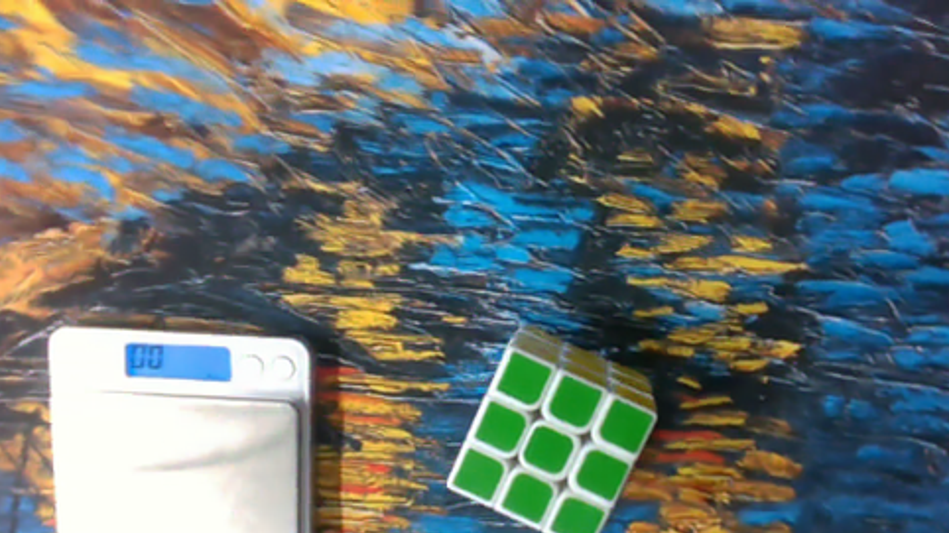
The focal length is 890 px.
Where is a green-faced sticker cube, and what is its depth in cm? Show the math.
Location: (499, 431)
Edge pixels: (478, 419), (520, 440)
Apparent size = √((520 − 478)² + (440 − 419)²) = 47 px
Actual size ≈ 1.6 cm
Distance from the camera = focal length × actual size / apparent size = 890 × 1.6 / 47 = 30.3 cm
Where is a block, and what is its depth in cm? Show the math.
Location: (564, 415)
Edge pixels: (481, 402), (631, 471)
Apparent size = √((631 − 481)² + (471 − 402)²) = 165 px
Actual size ≈ 5.5 cm
Distance from the camera = focal length × actual size / apparent size = 890 × 5.5 / 165 = 29.7 cm
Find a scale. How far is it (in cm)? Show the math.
Location: (180, 406)
Edge pixels: (55, 484), (311, 482)
Apparent size = √((311 − 55)² + (484 − 482)²) = 256 px
Actual size ≈ 10.4 cm
Distance from the camera = focal length × actual size / apparent size = 890 × 10.4 / 256 = 36.2 cm
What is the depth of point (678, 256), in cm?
33.5
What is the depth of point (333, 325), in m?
0.354
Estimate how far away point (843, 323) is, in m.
0.334
